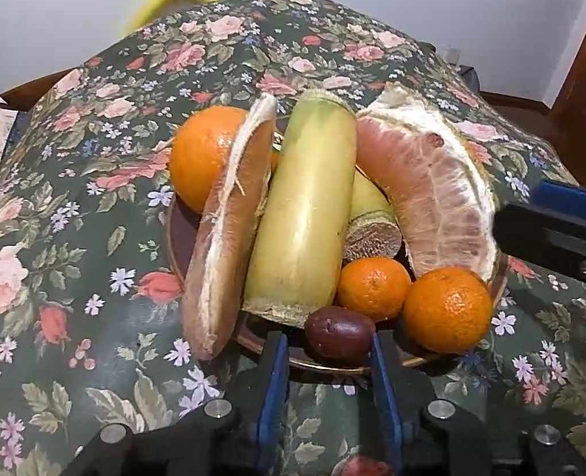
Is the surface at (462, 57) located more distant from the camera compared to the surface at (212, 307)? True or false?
True

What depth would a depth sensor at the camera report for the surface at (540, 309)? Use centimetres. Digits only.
15.8

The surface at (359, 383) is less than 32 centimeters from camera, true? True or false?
True

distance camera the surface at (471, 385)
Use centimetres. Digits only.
13.4

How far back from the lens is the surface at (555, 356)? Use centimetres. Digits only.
14.1

